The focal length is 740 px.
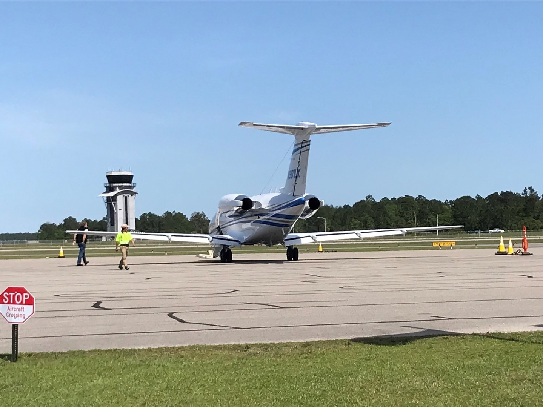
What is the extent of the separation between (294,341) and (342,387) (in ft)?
10.4

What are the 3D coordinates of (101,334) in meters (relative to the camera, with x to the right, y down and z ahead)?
(-2.69, 2.07, 11.64)

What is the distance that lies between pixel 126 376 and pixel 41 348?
289 centimetres

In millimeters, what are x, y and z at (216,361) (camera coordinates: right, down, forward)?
(-667, 1905, 8840)

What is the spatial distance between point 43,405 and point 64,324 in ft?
20.7

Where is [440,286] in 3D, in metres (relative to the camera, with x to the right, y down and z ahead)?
(4.54, 2.24, 19.71)

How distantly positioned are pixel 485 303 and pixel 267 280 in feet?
31.3

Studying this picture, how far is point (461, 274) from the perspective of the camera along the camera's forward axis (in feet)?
81.1

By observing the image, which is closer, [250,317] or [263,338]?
[263,338]

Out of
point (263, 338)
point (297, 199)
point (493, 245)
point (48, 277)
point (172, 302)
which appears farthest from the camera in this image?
point (493, 245)

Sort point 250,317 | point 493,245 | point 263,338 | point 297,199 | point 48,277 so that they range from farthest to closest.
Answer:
point 493,245, point 297,199, point 48,277, point 250,317, point 263,338

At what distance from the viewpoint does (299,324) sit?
12474 mm

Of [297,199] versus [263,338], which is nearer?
[263,338]

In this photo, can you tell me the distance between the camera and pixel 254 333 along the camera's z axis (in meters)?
11.6

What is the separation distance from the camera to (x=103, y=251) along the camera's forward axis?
70.1m

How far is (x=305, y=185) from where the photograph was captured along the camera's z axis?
1482 inches

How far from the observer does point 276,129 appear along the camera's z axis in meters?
37.8

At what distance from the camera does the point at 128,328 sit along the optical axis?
12232mm

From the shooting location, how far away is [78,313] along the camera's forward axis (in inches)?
577

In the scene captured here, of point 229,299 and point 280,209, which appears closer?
point 229,299

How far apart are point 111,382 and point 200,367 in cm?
115

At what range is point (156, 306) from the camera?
15.8m

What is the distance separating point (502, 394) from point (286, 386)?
208cm
